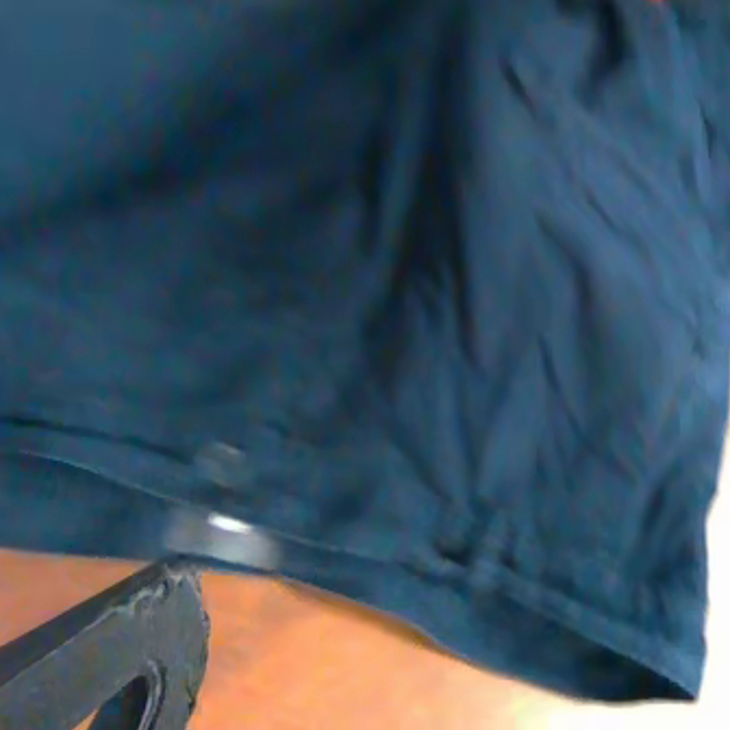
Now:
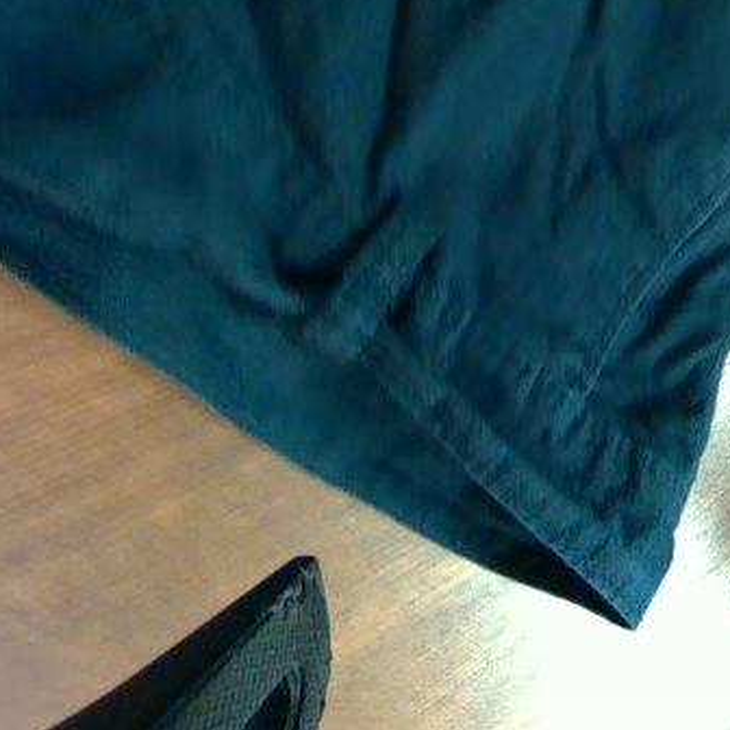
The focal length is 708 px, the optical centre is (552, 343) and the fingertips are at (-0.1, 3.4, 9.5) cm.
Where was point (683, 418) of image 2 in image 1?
[683, 567]
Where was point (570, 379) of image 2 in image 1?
[605, 564]
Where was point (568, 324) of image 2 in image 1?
[593, 536]
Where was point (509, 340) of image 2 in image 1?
[564, 553]
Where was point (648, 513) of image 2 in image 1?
[677, 624]
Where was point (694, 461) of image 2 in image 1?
[699, 589]
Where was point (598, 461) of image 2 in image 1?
[637, 604]
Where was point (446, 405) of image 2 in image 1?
[544, 595]
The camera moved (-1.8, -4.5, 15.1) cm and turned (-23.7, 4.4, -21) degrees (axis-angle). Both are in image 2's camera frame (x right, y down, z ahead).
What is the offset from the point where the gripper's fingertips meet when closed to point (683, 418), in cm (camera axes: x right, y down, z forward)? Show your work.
In image 1: (683, 567)
Lens distortion: small
Without the rotation = (683, 567) rotated by (23.7, -4.4, 21) degrees = (591, 293)
Disparity in y = 293 - 418 = -125 px
Pixels from centre = 293 - 343 = -50 px
Depth = (focal length · move down - pixels from centre · move ahead) / disparity = (708 · (-4.5) - (-50) · 15.1) / (-125) = (-3186 - (-755)) / (-125) = -2431 / (-125) = 19.4 cm
Right of the camera = (x - centre x) · depth / focal length = (683 - 552) · 19.4 / 708 = 3.6 cm
Down from the camera = (y - centre y) · depth / focal length = (418 - 343) · 19.4 / 708 = 2.1 cm
From the fingertips = (right, down, depth) - fingertips = (3.6, 2.1, 19.4) - (-0.1, 3.4, 9.5) = (3.7, -1.3, 9.9) cm
Between the fingers? no
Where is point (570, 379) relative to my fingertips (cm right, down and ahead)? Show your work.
In image 1: (605, 564)
Lens distortion: small
Without the rotation = (605, 564) rotated by (23.7, -4.4, 21) degrees = (523, 264)
Disparity in y = 264 - 379 = -115 px
Pixels from centre = 264 - 343 = -79 px
Depth = (focal length · move down - pixels from centre · move ahead) / disparity = (708 · (-4.5) - (-79) · 15.1) / (-115) = (-3186 - (-1192.9)) / (-115) = -1993.1 / (-115) = 17.3 cm
Right of the camera = (x - centre x) · depth / focal length = (570 - 552) · 17.3 / 708 = 0.4 cm
Down from the camera = (y - centre y) · depth / focal length = (379 - 343) · 17.3 / 708 = 0.9 cm
From the fingertips = (right, down, depth) - fingertips = (0.4, 0.9, 17.3) - (-0.1, 3.4, 9.5) = (0.5, -2.5, 7.8) cm
Between the fingers? no
